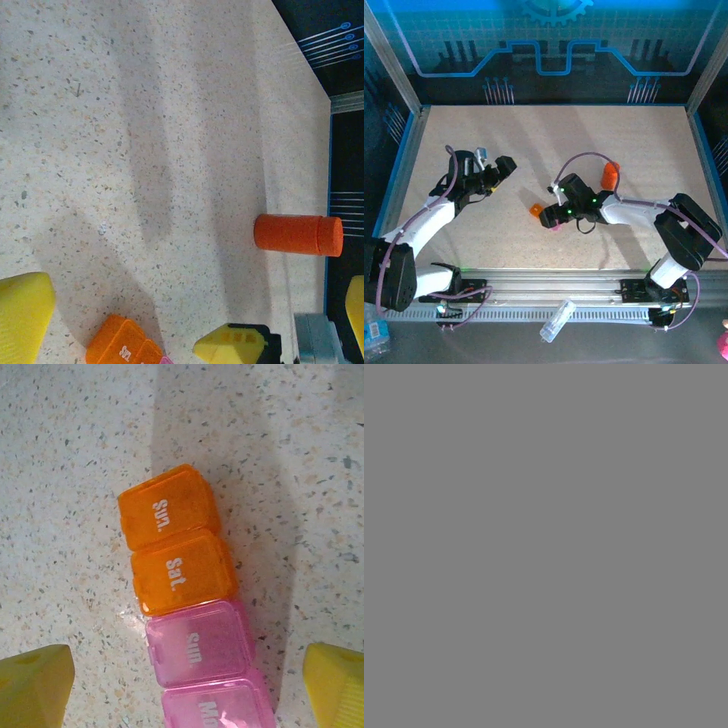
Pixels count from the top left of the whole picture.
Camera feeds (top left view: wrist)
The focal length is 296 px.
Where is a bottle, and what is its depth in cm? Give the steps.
Location: (297, 235)
Edge pixels: (253, 229), (343, 237)
Span in the image = √((343 − 253)² + (237 − 229)²) = 90 px
True span ≈ 11.8 cm
Depth = focal length × true span / span in the image = 296 × 11.8 / 90 = 38.8 cm
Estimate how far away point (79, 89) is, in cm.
21.9
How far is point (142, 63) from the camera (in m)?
0.269
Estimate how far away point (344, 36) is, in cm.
60.0
